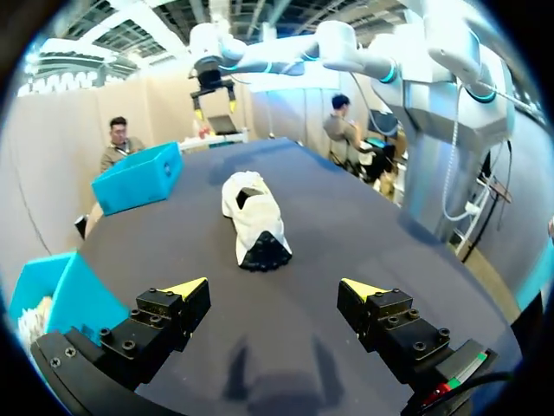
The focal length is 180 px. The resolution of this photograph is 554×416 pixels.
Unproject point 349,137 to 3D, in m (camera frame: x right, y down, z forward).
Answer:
(0.827, -0.837, 1.809)

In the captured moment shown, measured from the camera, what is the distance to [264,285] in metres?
0.264

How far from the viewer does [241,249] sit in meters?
0.297

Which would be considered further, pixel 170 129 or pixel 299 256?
pixel 170 129

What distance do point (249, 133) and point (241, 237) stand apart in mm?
2344

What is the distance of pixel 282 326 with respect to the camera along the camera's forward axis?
0.676ft

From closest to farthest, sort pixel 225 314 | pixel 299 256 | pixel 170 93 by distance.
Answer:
pixel 225 314, pixel 299 256, pixel 170 93

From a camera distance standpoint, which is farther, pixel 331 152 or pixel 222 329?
pixel 331 152

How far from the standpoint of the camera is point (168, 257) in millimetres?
313

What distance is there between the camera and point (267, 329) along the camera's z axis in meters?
0.203

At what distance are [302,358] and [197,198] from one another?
19.43 inches

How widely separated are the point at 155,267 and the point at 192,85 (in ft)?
8.311

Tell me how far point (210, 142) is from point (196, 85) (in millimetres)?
1028

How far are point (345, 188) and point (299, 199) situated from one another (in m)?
0.158

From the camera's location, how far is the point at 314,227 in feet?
1.239

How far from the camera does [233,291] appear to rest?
10.08 inches

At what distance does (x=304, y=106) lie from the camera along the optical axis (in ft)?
6.910

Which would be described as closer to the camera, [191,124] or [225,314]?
[225,314]

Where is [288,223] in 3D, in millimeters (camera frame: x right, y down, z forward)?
(29, 23, 396)

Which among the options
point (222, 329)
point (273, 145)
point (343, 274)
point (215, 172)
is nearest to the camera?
point (222, 329)

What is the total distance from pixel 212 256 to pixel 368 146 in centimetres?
229.4

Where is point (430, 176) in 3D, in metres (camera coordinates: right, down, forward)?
(0.591, -0.137, 0.500)

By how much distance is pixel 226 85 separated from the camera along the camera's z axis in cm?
42.9
